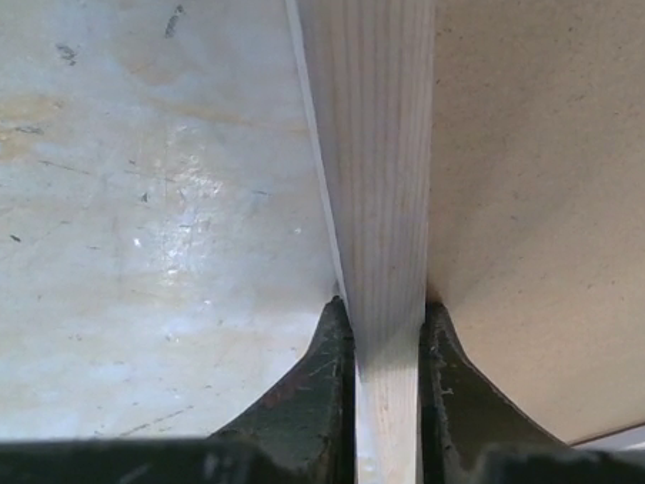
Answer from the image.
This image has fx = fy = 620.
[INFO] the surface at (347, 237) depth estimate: 11.5 centimetres.
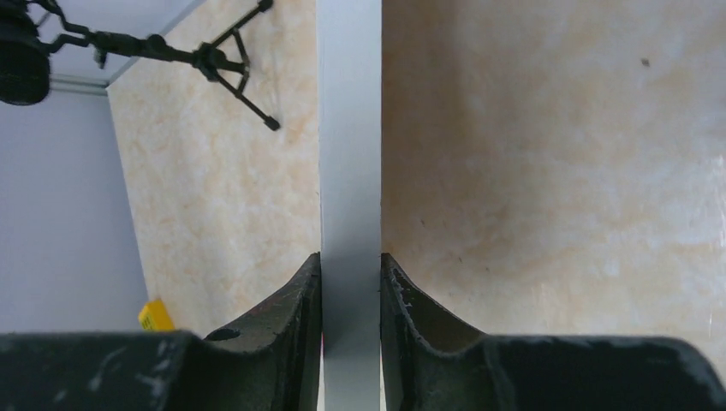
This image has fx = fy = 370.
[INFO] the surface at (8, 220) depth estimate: 71.4 centimetres.
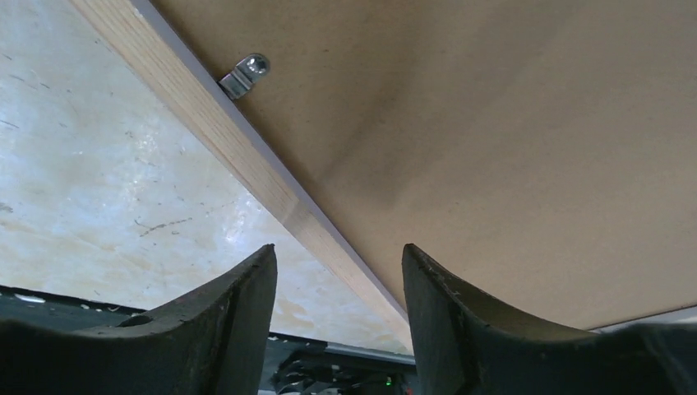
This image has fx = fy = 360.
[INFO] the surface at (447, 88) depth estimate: 13.1 centimetres.
